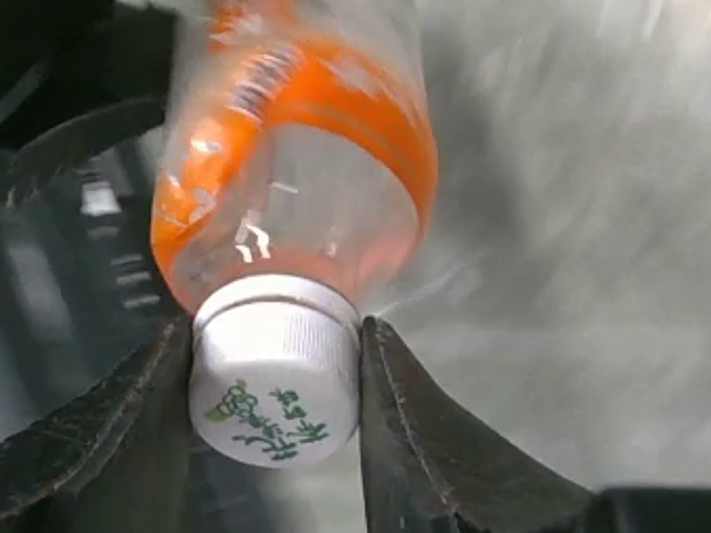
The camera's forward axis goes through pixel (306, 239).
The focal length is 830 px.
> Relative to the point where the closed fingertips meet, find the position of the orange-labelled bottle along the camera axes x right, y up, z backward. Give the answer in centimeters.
0.4, 3.1, -2.6
